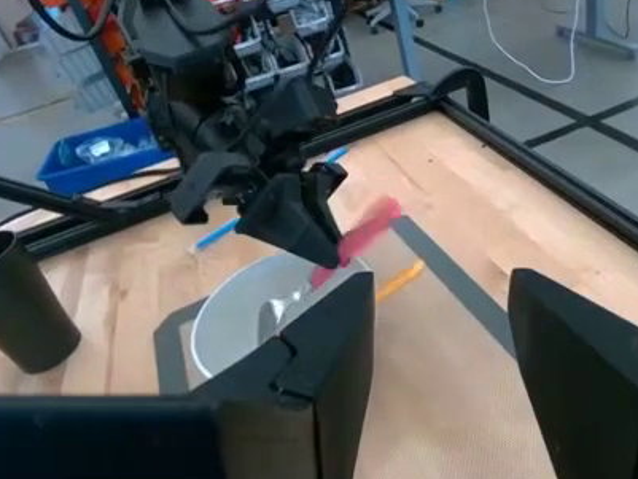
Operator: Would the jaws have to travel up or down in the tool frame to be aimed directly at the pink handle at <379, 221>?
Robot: down
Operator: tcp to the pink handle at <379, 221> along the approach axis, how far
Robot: 10.2in
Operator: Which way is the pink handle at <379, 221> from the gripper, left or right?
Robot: left
